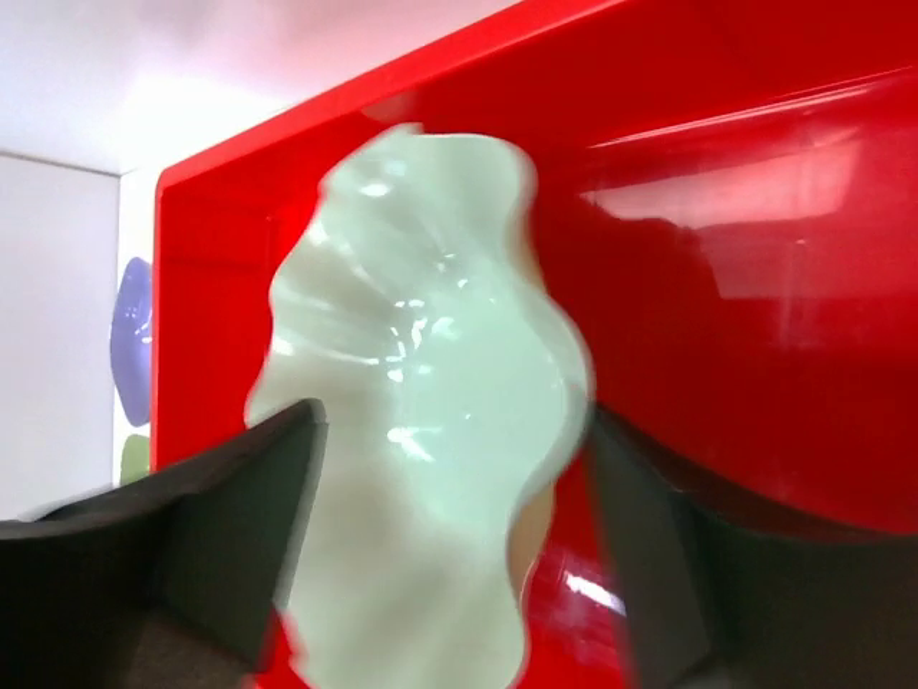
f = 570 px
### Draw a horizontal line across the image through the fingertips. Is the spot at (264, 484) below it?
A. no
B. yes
B

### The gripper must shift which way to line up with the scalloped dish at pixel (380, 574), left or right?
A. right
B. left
B

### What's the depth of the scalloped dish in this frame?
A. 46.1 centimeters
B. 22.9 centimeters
B

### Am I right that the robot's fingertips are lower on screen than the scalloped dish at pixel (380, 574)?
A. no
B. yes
A

